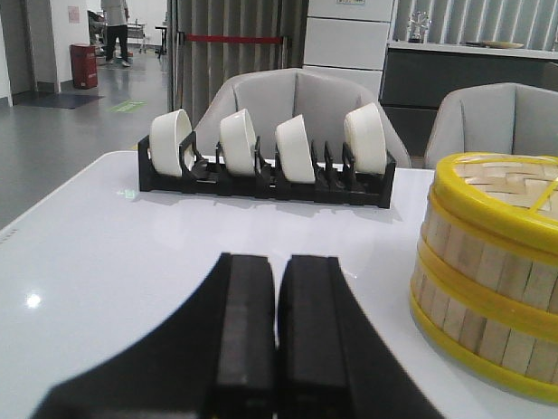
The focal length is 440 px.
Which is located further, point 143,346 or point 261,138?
point 261,138

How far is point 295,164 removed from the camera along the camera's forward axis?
69.1 centimetres

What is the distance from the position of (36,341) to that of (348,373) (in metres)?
0.389

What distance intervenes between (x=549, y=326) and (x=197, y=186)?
516 mm

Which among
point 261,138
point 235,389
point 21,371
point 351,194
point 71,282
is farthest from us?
point 261,138

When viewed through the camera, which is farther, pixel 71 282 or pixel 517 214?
pixel 71 282

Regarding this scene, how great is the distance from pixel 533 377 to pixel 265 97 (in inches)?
32.26

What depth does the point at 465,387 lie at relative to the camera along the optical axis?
0.373m

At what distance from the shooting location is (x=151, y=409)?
0.206 feet

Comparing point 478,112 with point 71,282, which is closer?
point 71,282

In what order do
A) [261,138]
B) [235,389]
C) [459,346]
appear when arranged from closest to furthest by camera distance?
[235,389] < [459,346] < [261,138]

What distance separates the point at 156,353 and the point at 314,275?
0.043 metres

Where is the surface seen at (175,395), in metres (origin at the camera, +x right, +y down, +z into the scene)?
(-0.015, 0.027, 0.066)

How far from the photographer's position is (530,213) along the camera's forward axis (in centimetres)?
33.3

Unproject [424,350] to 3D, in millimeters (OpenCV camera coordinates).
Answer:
(131, 127, 410)

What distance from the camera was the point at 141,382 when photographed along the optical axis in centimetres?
6.8

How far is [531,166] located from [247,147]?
1.332 ft

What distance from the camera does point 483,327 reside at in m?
0.372

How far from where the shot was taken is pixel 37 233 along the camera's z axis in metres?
0.562

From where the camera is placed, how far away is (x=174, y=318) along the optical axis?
0.086 meters

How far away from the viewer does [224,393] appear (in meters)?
0.073

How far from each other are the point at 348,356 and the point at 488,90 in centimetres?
117.1

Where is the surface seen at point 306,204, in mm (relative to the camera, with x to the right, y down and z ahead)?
(44, -9, 712)
